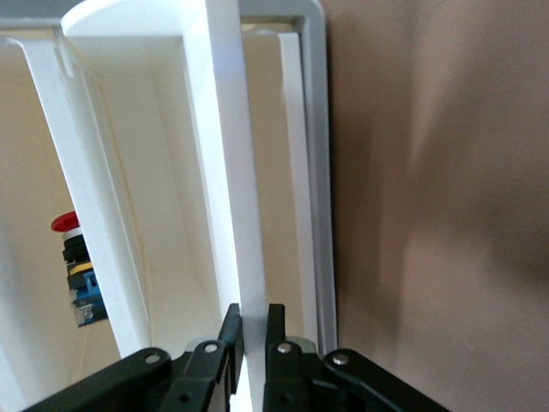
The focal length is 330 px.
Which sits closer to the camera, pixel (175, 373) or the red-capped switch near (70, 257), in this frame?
pixel (175, 373)
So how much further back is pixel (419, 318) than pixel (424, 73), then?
34 mm
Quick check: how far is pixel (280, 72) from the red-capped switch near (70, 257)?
184 mm
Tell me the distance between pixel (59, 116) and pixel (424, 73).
175 mm
